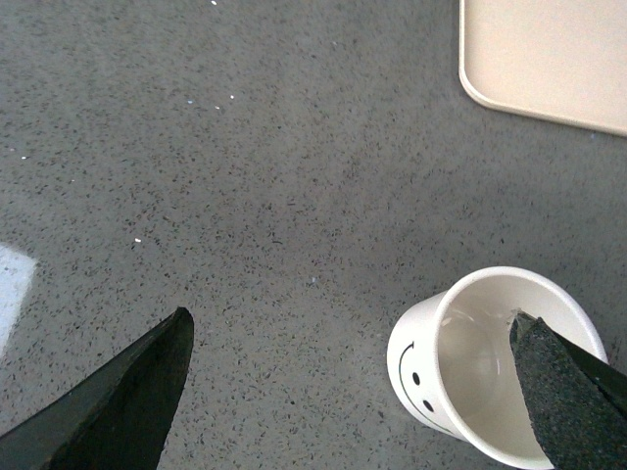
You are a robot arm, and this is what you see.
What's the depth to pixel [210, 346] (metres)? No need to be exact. Somewhere near 0.25m.
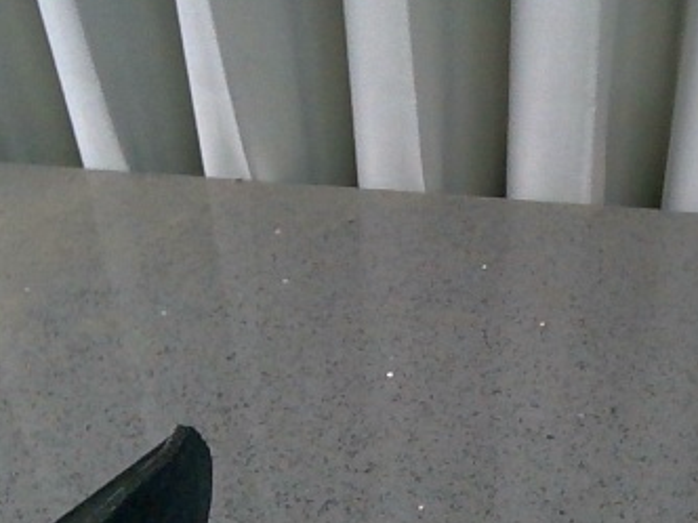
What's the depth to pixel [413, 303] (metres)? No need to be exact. Somewhere near 0.56m.
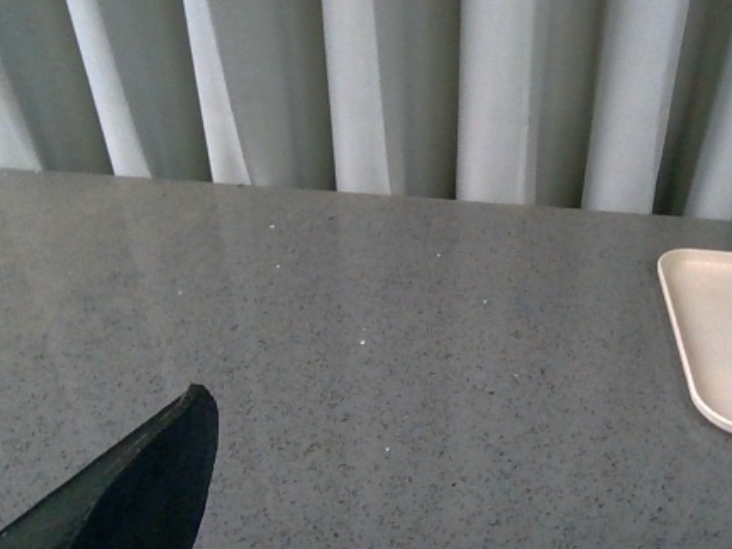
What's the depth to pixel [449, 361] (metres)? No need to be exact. Somewhere near 0.47m.
